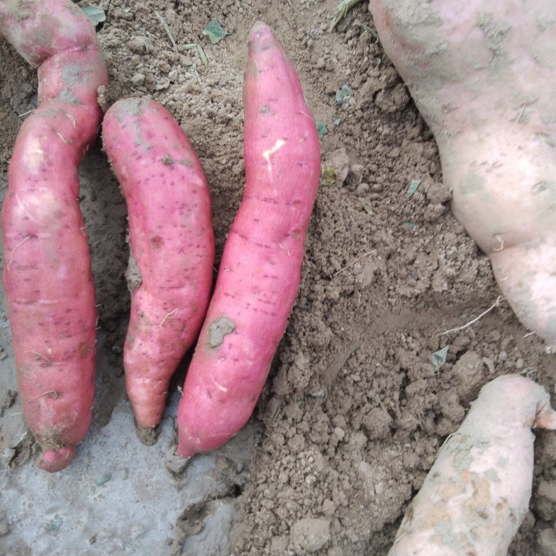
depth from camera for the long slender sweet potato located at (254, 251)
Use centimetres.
40.8
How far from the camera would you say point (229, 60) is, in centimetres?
46.7
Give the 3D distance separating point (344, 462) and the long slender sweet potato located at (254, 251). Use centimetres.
13.0
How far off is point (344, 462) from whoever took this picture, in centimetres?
43.9
